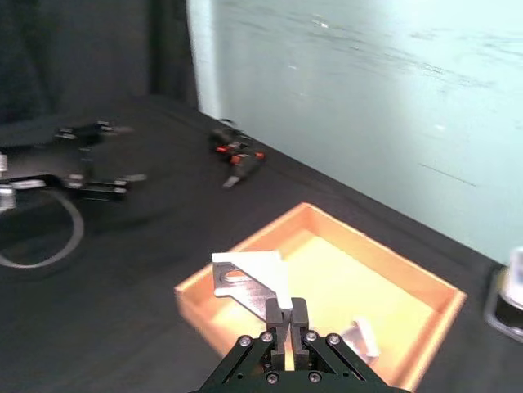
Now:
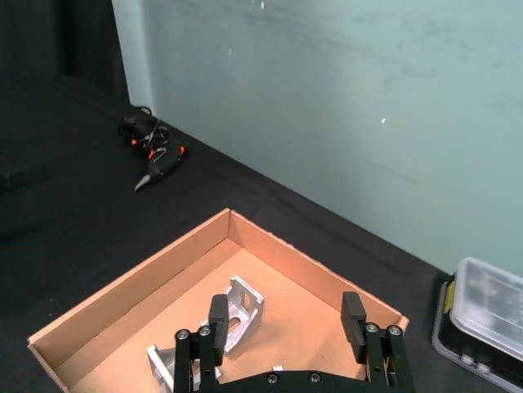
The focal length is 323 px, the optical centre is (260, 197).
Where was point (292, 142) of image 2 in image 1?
[350, 147]
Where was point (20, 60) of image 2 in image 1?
[120, 81]
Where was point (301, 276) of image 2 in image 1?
[368, 258]
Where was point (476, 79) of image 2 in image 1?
out of view
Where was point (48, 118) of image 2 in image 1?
[148, 129]
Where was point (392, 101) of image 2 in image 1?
[448, 109]
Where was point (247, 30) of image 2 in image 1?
[309, 48]
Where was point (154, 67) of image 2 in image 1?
[221, 81]
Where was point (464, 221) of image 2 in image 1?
[522, 223]
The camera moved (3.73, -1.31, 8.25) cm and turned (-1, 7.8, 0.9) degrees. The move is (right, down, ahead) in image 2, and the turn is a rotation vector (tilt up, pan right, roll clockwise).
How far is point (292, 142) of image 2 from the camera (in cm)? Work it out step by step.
In image 1: (350, 147)
Lens distortion: small
Corrected for the turn = (350, 147) rotated by (1, -7.8, -0.9) degrees = (303, 142)
Shift in x = 303 - 292 = 11 px
Pixels from centre = 303 - 260 = 43 px
Depth = (focal length * move right - pixels from centre * move ahead) / shift = (323 * 3.73 - 43 * 8.25) / 11 = (1204.79 - 354.75) / 11 = 850.04 / 11 = 77.3 cm
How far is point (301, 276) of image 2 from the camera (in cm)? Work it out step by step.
In image 1: (368, 258)
Lens distortion: small
Corrected for the turn = (368, 258) rotated by (1, -7.8, -0.9) degrees = (322, 249)
Shift in y = 249 - 276 = -27 px
Pixels from centre = 249 - 197 = 52 px
Depth = (focal length * move down - pixels from centre * move ahead) / shift = (323 * (-1.31) - 52 * 8.25) / (-27) = (-423.13 - 429) / (-27) = -852.13 / (-27) = 31.6 cm
